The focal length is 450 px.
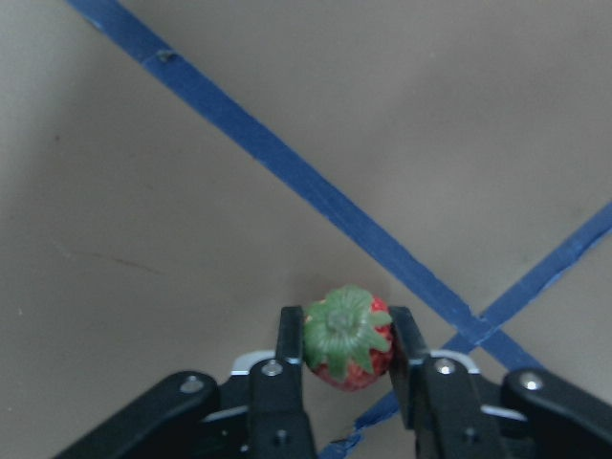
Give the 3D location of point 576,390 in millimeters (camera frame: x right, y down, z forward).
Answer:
(60, 38, 103)

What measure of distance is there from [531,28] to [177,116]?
0.351 ft

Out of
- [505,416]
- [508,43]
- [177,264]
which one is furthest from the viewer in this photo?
[177,264]

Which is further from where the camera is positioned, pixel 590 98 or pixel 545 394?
pixel 590 98

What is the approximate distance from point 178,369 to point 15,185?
8.4 centimetres

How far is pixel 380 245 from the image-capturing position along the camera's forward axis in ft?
0.492

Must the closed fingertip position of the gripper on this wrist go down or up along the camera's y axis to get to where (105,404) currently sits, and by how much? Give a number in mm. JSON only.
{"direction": "down", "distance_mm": 29}

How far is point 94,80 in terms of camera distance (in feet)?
0.436

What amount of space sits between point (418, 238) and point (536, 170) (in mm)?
43

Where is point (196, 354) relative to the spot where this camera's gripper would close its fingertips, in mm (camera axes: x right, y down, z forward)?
(-55, 8, 5)

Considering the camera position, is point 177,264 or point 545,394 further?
point 177,264

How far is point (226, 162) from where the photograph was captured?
0.141 m

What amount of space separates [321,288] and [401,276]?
28mm

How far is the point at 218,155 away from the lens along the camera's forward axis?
5.52 inches

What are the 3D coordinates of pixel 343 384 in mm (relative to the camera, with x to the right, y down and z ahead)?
(9, 48, 138)

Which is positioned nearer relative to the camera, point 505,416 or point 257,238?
point 505,416

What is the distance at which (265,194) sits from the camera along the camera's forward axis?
0.474 ft

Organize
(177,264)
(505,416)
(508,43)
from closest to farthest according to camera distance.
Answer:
(505,416), (508,43), (177,264)

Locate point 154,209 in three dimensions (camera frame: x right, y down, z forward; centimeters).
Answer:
(-5.2, -0.6, 14.6)

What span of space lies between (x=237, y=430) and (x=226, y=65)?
99 mm

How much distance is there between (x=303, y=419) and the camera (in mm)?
87

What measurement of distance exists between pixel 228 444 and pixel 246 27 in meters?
0.108

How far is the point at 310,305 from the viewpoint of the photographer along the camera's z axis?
0.153 meters

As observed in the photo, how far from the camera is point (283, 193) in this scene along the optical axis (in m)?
0.144

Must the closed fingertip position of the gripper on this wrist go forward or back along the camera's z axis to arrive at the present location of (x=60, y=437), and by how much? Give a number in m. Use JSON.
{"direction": "forward", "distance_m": 0.019}

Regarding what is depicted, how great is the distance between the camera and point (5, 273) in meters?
0.154

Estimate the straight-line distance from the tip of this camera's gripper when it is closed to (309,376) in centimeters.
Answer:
2.3
